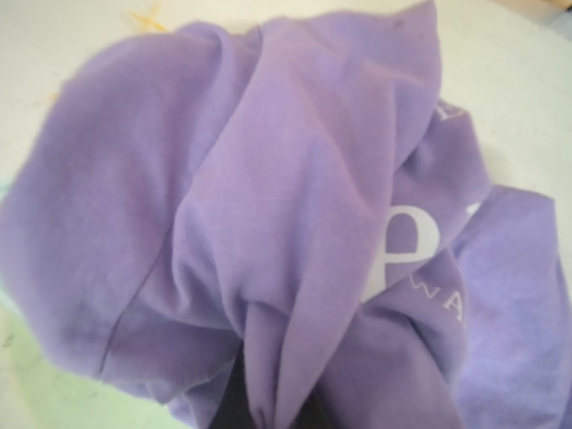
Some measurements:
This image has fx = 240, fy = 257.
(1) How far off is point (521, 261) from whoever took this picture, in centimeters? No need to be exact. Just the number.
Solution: 12
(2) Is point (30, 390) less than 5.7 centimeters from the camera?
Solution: No
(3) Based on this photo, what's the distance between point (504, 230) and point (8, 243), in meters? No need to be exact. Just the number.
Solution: 0.19
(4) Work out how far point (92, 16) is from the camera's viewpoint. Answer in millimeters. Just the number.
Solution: 148
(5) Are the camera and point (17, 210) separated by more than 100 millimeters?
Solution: No
